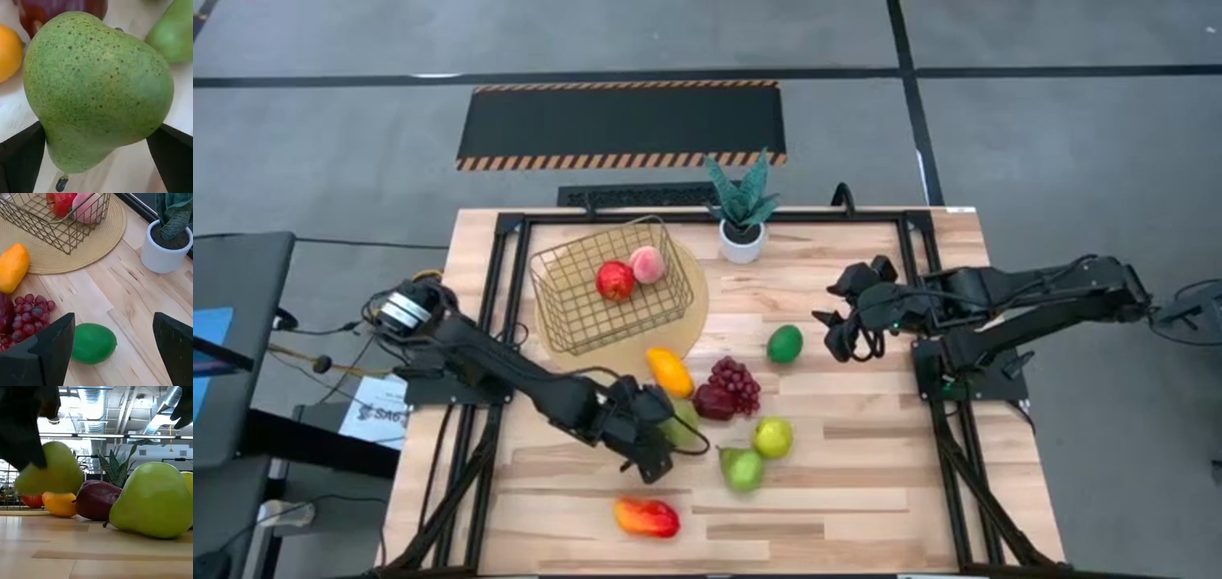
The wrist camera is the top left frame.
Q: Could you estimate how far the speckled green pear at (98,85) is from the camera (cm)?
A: Depth: 6.5 centimeters.
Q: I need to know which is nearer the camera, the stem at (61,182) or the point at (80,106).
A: The point at (80,106) is the nearer one.
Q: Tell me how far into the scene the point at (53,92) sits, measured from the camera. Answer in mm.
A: Roughly 68 millimeters.
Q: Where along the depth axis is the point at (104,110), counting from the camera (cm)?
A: About 6.7 centimeters.
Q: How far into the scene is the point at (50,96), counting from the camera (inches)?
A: Maybe 2.7 inches.
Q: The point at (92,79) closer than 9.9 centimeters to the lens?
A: yes
